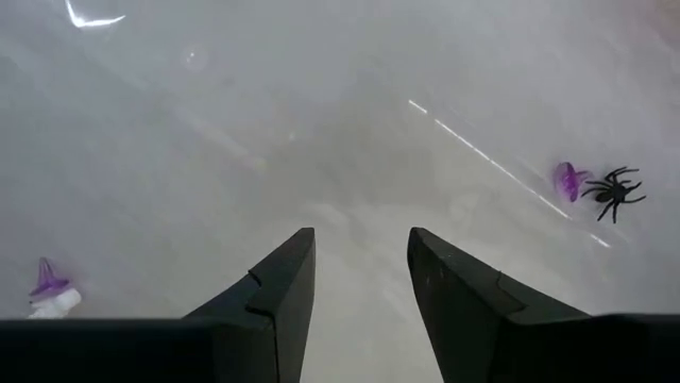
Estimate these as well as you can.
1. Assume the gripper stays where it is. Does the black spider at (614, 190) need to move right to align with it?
No.
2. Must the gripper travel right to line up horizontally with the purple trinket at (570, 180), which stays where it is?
Yes.
